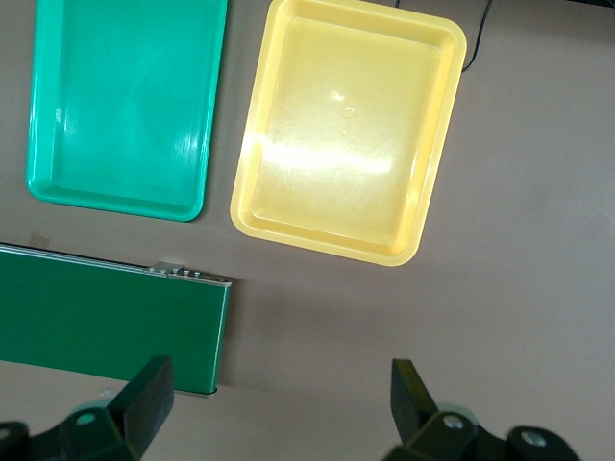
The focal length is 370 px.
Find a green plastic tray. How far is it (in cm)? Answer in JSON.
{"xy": [125, 72], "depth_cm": 52.2}
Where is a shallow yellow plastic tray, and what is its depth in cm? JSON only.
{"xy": [357, 77], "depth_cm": 51.6}
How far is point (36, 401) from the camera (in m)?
0.576
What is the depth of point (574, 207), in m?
0.528
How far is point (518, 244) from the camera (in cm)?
53.5
